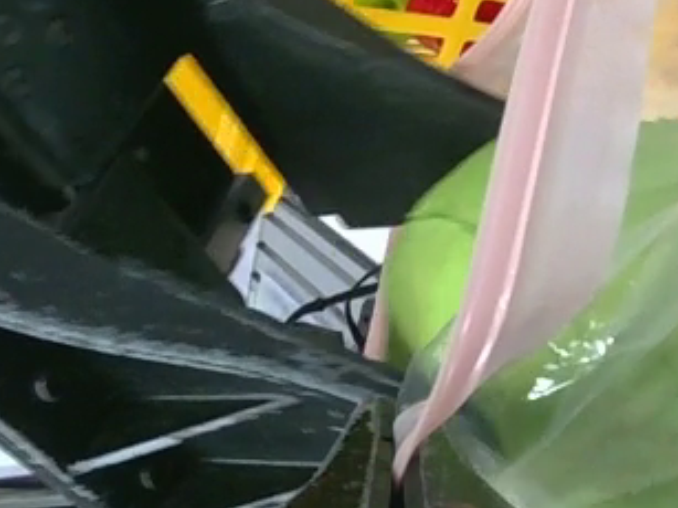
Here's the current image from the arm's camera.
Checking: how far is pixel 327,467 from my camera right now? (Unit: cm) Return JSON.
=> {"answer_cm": 11}
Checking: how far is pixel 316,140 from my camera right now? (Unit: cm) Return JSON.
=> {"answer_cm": 21}
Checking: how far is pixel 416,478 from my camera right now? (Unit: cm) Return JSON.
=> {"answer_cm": 11}
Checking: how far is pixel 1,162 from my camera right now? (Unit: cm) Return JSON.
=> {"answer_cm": 18}
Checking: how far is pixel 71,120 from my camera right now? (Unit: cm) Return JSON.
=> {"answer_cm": 18}
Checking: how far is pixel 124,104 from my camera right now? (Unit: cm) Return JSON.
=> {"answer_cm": 19}
